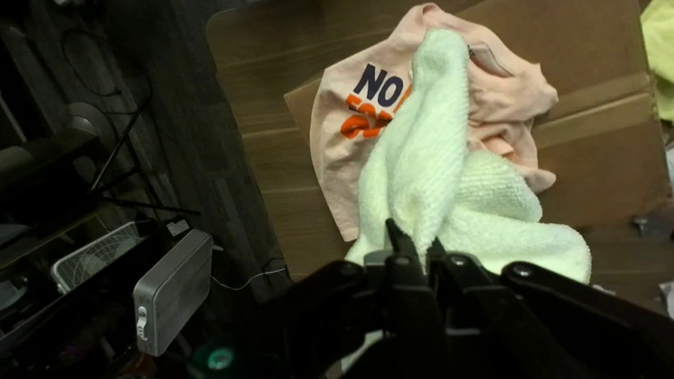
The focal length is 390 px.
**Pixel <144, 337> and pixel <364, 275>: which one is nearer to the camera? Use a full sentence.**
Between pixel <144, 337> and pixel <364, 275>, the lens is nearest to pixel <364, 275>.

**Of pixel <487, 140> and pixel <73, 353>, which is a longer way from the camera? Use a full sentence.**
Seen from the camera, of pixel <487, 140> and pixel <73, 353> the further one is pixel <73, 353>.

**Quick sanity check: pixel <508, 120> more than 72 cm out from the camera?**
no

